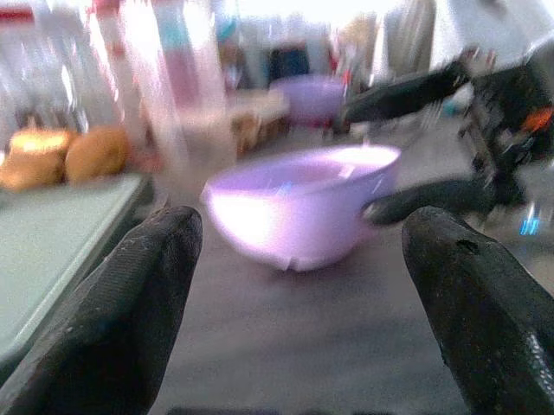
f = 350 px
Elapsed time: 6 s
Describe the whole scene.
A light purple bowl sits on a dark surface, with a second black robotic gripper at its right side. To the left are a pale green flat surface and some brown, rounded items that look like bread or buns. The cluttered background is out of focus, and the camera's own dark gripper fingers frame the view.
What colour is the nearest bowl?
It is light purple.
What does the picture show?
A blurry robot wrist view shows a light purple bowl on a dark tabletop, with another black gripper reaching in from the right.
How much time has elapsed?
6 seconds have elapsed.
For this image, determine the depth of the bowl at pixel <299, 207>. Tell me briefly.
19.2 centimeters or so.
